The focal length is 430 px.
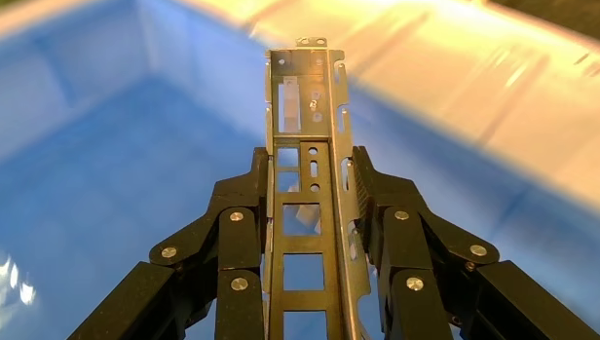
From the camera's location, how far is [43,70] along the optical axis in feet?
0.886

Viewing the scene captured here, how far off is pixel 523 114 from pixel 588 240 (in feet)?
0.601

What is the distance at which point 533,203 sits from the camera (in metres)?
0.194

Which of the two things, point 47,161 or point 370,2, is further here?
point 370,2

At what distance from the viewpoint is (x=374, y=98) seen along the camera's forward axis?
224mm

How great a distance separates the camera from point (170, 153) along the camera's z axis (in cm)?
28.8

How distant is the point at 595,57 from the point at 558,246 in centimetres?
26.3

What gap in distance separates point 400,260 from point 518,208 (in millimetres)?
125

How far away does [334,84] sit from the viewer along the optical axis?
17.7 cm

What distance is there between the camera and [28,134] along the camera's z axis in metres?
0.285

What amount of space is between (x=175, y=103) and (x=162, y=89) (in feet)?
0.071

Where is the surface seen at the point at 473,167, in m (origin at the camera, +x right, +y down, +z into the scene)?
(0.083, -0.001, 0.205)

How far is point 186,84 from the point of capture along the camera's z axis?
1.072ft

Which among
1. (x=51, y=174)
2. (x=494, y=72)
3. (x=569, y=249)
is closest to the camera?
(x=569, y=249)

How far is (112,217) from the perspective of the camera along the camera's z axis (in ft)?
0.832

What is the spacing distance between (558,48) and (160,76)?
35.2 centimetres

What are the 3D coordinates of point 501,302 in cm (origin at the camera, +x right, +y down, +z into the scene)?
(4.4, 2.9, 9.6)

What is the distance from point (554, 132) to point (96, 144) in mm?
341

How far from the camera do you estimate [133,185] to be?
0.269 metres

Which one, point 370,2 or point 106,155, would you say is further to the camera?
point 370,2

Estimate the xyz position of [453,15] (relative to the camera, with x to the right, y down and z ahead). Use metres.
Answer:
(0.154, -0.157, 0.429)

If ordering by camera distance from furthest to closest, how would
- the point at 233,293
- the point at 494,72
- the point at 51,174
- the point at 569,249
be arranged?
the point at 494,72 > the point at 51,174 > the point at 569,249 > the point at 233,293

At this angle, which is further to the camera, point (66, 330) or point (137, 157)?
point (137, 157)
